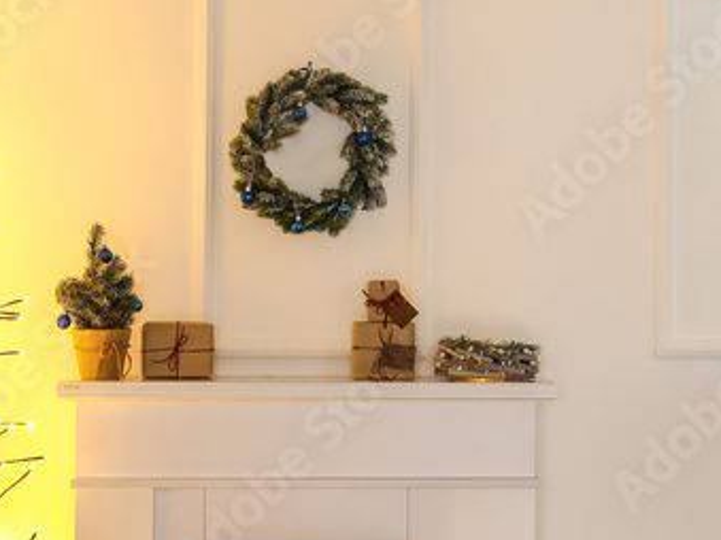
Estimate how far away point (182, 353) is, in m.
4.66
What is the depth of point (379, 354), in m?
4.72
